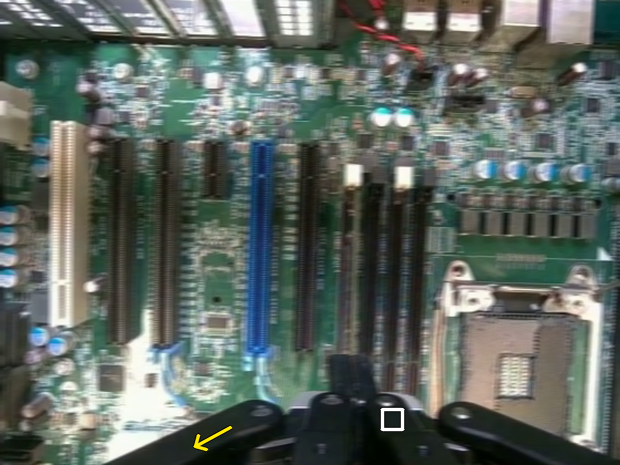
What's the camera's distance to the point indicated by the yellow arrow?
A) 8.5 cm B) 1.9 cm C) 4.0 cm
A
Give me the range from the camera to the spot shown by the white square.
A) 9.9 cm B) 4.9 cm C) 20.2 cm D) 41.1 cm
A
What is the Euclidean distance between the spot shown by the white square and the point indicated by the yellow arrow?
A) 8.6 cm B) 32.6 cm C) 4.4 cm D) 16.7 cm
C
